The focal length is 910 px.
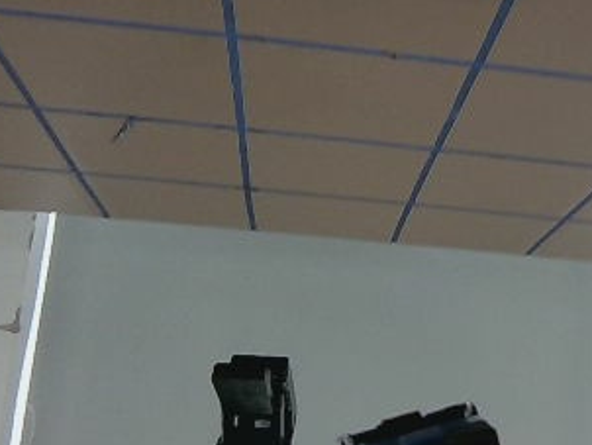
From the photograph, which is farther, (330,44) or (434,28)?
(330,44)

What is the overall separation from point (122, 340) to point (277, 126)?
5.371 feet

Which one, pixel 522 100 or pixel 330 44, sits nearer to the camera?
pixel 330 44

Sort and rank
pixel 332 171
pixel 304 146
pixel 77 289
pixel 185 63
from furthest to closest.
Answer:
pixel 77 289
pixel 332 171
pixel 304 146
pixel 185 63

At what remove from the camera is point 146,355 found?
102.08 inches

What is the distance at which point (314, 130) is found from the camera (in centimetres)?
109.9

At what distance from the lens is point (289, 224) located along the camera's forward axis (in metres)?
1.507

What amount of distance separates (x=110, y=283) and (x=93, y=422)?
384mm

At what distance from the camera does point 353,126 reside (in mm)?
1072

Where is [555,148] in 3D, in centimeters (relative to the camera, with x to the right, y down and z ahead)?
(31.3, -9.1, 107.7)

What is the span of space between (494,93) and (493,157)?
0.648ft

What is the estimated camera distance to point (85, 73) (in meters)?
1.006

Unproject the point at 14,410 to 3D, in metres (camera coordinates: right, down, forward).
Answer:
(-0.751, 0.508, 2.564)

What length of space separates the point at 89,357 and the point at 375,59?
1892mm

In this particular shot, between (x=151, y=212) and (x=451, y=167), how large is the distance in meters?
0.552

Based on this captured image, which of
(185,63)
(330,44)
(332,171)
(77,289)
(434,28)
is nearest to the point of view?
(434,28)

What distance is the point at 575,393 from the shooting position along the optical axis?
2530mm

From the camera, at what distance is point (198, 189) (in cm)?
137.0

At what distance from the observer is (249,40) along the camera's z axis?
888mm

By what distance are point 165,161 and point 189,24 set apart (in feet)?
1.354

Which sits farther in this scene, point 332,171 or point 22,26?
point 332,171

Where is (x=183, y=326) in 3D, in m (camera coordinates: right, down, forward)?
(-0.312, 0.291, 2.609)

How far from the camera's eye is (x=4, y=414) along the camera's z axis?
2.565 meters
